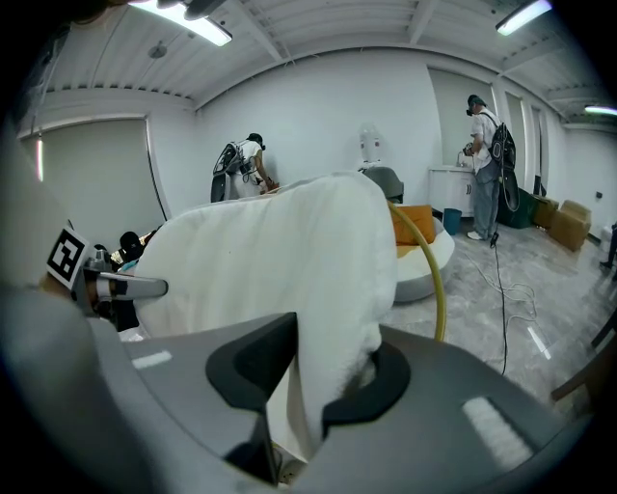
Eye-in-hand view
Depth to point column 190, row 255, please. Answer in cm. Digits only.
17

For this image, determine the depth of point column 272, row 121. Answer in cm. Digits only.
186

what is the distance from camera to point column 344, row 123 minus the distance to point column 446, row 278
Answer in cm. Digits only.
96

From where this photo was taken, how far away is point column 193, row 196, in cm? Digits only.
220

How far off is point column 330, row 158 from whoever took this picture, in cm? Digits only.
196

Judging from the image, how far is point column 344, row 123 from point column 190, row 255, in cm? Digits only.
236

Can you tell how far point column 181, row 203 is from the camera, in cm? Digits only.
201

